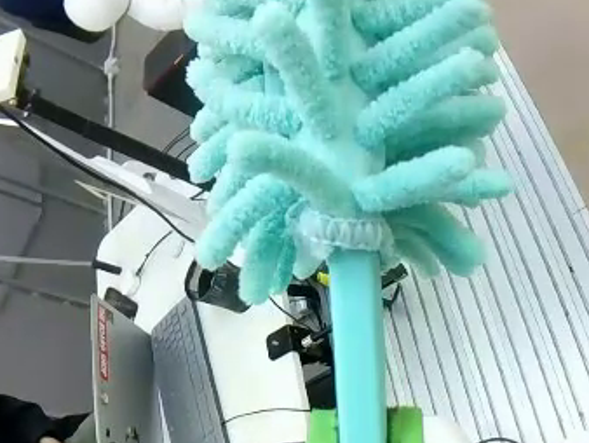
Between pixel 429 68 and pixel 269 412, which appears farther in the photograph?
pixel 269 412

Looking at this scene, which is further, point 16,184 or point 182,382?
point 16,184

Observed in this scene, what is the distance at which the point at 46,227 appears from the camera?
351.1cm

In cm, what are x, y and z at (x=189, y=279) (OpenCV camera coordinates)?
(-18.2, 9.8, 106.8)

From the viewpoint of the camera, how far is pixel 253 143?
4.35 inches

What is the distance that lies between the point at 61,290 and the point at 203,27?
3.56 metres

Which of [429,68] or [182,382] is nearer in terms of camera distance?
[429,68]

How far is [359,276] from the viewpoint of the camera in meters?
0.12

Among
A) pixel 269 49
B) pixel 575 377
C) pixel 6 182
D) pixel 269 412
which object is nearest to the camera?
pixel 269 49

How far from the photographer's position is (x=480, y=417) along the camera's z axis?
82.1 cm

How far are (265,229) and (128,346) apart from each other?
1095mm

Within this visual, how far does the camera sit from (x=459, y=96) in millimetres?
117

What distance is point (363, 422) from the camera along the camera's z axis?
0.12m

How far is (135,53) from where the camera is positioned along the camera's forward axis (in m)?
3.99

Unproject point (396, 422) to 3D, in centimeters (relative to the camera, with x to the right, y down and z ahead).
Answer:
(2.1, 4.2, 12.7)

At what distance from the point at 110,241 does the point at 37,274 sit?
2087 mm

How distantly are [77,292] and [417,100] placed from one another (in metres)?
3.62

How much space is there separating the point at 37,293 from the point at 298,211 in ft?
11.50

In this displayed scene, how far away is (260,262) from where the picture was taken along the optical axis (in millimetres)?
128

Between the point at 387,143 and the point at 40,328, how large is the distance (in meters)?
3.45

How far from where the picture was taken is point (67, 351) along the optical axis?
3.26 meters

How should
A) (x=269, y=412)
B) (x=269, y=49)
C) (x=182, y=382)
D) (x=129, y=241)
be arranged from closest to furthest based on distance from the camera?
(x=269, y=49) → (x=269, y=412) → (x=182, y=382) → (x=129, y=241)

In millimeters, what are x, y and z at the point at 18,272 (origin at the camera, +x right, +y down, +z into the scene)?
(-1538, 259, 3267)
